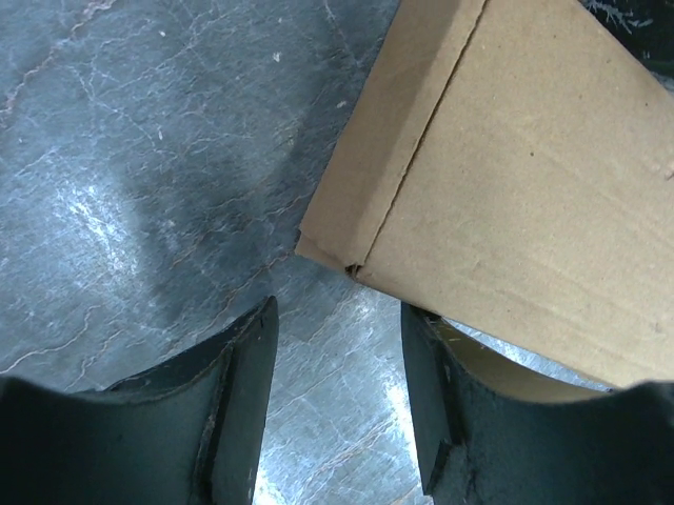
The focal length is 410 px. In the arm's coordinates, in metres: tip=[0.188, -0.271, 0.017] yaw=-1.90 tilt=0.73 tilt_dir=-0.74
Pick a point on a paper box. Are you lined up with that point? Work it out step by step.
Paper box: pixel (527, 179)
Spot straight below the gripper: (327, 298)
Offset right in the image ≈ 0.046 m
Offset up in the image ≈ 0.047 m
Image right, in the arm's axes = (cos(yaw), sin(yaw)) = (cos(-1.90), sin(-1.90)) = (-0.323, -0.946)
Image up, in the arm's axes = (-sin(yaw), cos(yaw)) = (0.946, -0.323)
Move = offset right · image right + offset up · image up = 0.046 · (-0.323, -0.946) + 0.047 · (0.946, -0.323) = (0.030, -0.059) m
Goal = tip + move = (0.188, -0.271) + (0.030, -0.059) = (0.218, -0.330) m
Length of the move = √(0.030² + (-0.059)²) = 0.066 m
Lined up (within 0.02 m)? 0.066 ≥ 0.02, so no
